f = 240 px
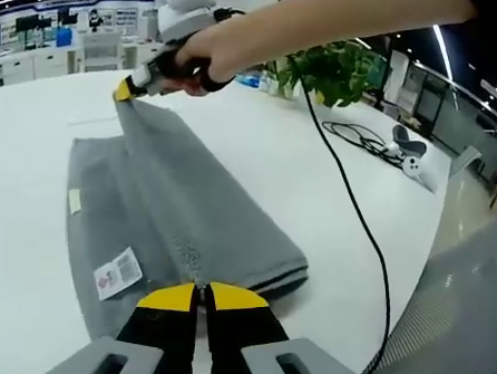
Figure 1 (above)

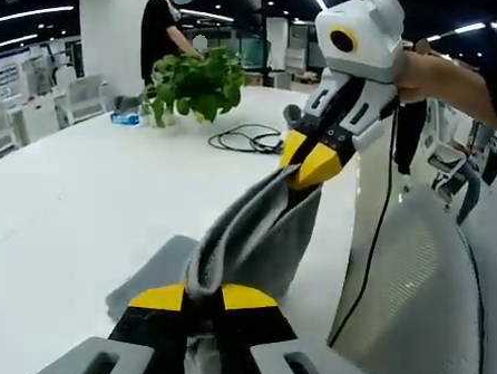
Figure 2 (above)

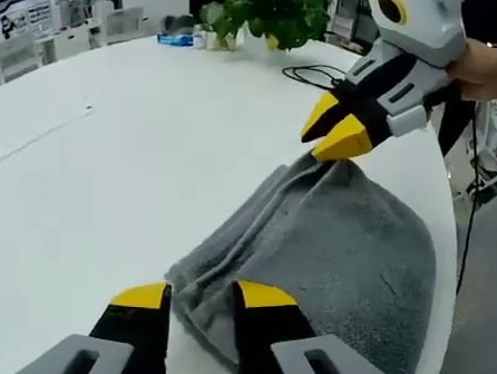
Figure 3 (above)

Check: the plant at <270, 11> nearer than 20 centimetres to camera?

No

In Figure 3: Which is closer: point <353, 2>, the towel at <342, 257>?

The towel at <342, 257> is nearer the lens.

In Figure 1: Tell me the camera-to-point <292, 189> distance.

Its depth is about 37.0 centimetres.

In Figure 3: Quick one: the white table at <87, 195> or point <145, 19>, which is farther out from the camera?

Farther: point <145, 19>

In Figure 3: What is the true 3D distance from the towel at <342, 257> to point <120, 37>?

The distance is about 281.0 centimetres.

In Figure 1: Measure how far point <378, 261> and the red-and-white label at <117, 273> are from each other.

About 31.5 centimetres.

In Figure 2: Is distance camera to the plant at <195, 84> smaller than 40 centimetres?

No

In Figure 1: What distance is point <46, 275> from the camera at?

I'd say 14.6 centimetres.

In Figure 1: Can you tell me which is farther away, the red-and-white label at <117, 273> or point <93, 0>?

That would be point <93, 0>.

